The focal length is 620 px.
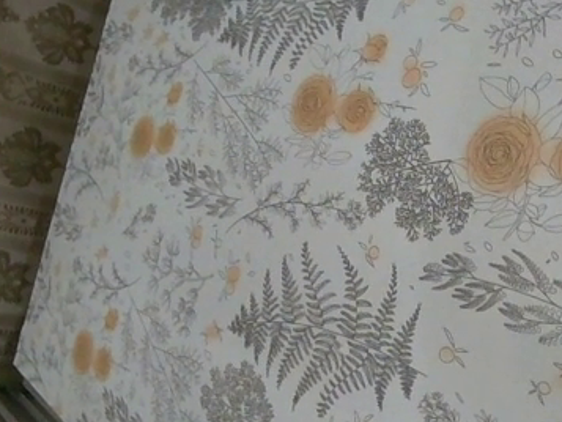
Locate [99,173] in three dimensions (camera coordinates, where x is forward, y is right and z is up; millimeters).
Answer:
(617, -174, 36)

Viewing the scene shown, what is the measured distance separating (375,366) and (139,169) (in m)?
0.31

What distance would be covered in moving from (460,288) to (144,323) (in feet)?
0.97

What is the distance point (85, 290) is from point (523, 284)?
0.44m

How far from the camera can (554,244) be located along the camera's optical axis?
0.27m

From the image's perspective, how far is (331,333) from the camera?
0.36 m

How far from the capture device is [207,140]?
491mm

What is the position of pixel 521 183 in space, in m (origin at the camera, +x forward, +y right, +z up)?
(0.286, 0.116, 0.013)

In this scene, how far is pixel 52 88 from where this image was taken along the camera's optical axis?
720mm

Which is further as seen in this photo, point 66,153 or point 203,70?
point 66,153

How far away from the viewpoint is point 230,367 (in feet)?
1.38

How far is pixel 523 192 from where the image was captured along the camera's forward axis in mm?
284

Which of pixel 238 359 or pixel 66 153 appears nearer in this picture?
pixel 238 359

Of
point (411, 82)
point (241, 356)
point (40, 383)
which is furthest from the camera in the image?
point (40, 383)

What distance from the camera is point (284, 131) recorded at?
0.42 meters

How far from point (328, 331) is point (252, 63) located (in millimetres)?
214

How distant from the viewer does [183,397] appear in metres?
0.45

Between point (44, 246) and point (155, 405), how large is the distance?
334mm

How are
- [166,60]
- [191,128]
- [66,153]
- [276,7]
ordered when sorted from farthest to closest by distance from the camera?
1. [66,153]
2. [166,60]
3. [191,128]
4. [276,7]

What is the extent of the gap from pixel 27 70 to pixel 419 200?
530 millimetres

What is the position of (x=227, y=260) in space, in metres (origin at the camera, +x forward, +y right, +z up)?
(0.444, -0.037, -0.035)

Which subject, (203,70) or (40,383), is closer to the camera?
(203,70)

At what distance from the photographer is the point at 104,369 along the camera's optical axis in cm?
54.4
